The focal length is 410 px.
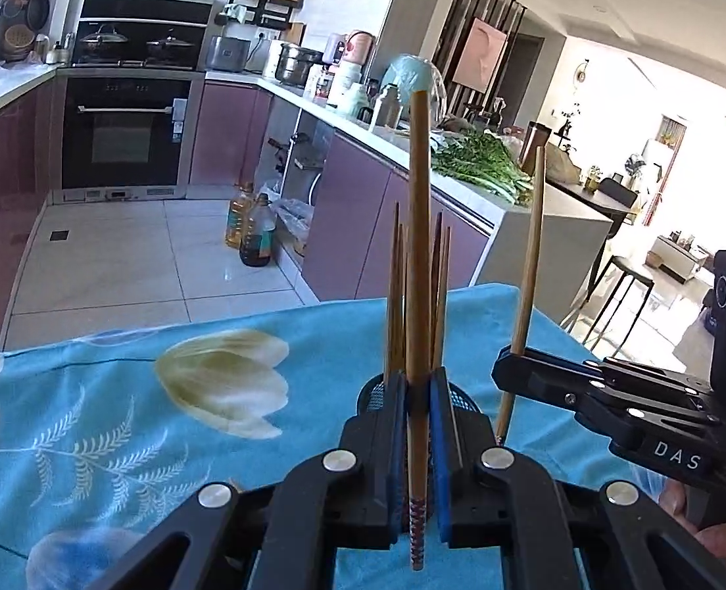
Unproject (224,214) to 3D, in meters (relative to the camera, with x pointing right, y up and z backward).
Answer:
(-0.819, 0.457, -2.247)

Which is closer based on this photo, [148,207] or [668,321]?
[148,207]

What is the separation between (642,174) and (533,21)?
2.901 metres

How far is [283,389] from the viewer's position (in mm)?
362

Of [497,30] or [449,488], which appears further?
[497,30]

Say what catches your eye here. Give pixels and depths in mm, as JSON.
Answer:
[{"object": "chopstick", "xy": [419, 246], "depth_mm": 116}, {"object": "blue cloth", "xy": [82, 379], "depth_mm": 278}]

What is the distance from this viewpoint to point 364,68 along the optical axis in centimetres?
168.0

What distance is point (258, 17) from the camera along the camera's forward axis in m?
2.205

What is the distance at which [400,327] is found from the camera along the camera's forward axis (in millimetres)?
173

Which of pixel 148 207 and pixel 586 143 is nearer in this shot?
pixel 148 207

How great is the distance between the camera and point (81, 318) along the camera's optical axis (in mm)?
1276

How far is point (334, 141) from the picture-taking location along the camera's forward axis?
1.397 metres

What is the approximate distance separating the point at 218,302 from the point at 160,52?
59.06 inches

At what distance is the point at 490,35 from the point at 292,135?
102.82 inches

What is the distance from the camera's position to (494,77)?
341.3cm

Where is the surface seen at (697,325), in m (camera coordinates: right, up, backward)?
(3.155, -0.341, -2.882)

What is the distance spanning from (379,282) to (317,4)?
2.038 m

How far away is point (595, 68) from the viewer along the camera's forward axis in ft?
12.336
